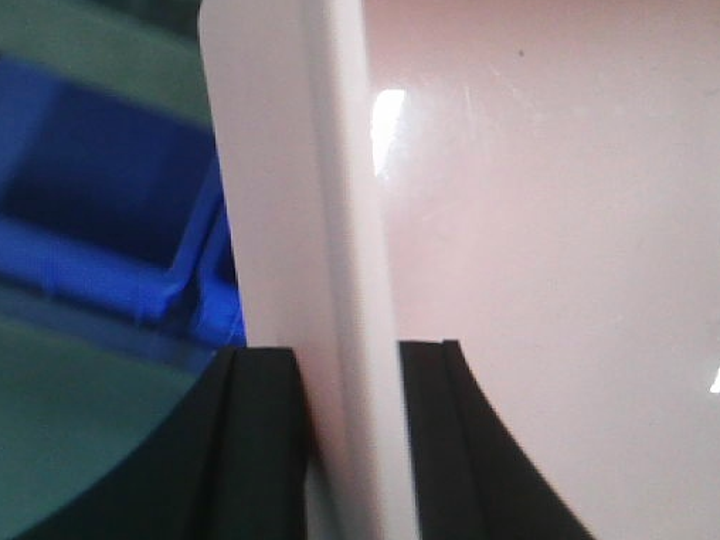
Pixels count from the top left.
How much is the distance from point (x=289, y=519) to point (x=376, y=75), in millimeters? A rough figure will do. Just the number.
156

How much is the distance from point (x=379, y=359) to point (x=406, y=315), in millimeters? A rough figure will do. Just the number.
124

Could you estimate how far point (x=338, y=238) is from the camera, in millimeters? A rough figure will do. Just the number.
88

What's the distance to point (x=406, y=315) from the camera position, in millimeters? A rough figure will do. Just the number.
203

